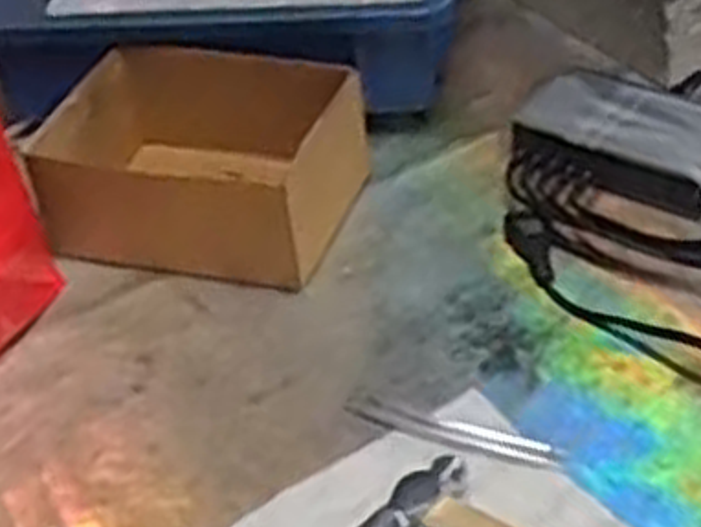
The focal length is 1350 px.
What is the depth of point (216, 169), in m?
0.71
